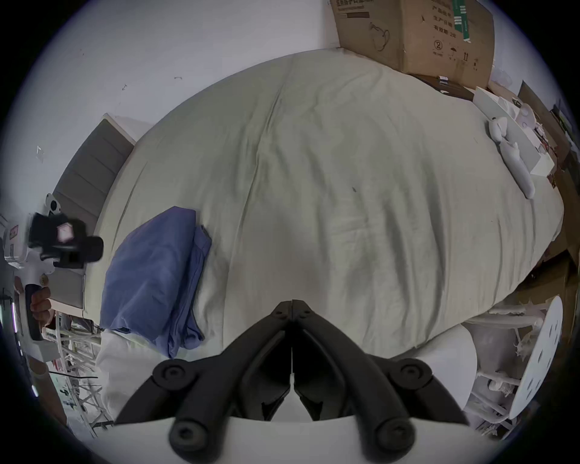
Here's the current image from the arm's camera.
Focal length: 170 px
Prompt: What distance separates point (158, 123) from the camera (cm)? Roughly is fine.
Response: 71 centimetres

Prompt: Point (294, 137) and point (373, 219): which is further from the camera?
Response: point (294, 137)

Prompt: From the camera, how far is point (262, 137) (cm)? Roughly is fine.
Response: 26 centimetres

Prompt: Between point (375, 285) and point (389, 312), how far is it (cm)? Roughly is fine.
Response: 3 centimetres

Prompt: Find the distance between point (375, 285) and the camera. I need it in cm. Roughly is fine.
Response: 14 centimetres

